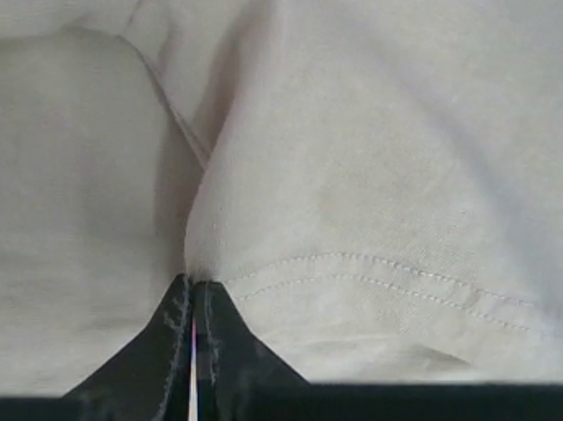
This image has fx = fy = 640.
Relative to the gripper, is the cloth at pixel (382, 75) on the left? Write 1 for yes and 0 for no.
0
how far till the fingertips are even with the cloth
Around 4.5cm
